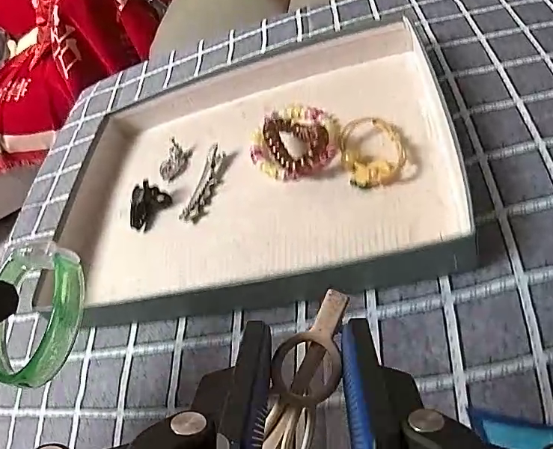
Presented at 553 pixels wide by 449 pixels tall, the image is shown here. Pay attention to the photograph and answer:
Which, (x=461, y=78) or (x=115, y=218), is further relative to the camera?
(x=115, y=218)

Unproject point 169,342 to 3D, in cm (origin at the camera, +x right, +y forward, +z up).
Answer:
(-6.6, 27.2, -7.2)

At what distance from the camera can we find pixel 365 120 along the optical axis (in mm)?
294

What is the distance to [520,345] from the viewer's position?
0.187 m

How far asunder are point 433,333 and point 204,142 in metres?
0.241

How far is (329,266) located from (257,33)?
0.338 meters

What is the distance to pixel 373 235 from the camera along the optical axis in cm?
25.6

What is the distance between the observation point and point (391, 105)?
31.2 centimetres

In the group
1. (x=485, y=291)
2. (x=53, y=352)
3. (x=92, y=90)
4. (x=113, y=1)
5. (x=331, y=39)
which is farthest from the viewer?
(x=113, y=1)

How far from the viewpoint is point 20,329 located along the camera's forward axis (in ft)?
1.124

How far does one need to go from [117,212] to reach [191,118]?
0.353 ft

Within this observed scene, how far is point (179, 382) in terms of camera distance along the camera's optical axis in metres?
0.252

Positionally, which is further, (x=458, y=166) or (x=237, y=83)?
(x=237, y=83)

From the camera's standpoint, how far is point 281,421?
0.392 feet

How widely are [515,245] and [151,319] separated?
0.719ft

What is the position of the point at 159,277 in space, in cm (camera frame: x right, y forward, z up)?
(-7.9, 30.2, -3.5)

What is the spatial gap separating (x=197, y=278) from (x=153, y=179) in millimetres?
120

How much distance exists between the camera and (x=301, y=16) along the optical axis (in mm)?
449

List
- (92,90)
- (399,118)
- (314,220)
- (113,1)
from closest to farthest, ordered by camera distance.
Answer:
1. (314,220)
2. (399,118)
3. (92,90)
4. (113,1)

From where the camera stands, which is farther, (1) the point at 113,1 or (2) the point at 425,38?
(1) the point at 113,1

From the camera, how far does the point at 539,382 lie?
17.4 centimetres

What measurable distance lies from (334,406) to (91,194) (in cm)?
27.5

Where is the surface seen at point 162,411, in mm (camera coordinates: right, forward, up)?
(-66, 244, -107)
